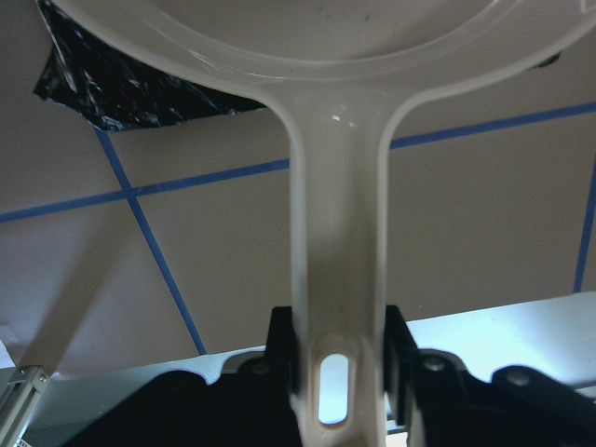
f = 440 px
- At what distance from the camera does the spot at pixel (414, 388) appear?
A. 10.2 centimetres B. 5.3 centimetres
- A
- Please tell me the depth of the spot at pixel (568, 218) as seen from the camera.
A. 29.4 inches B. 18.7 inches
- B
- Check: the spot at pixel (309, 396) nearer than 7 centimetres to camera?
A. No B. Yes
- A
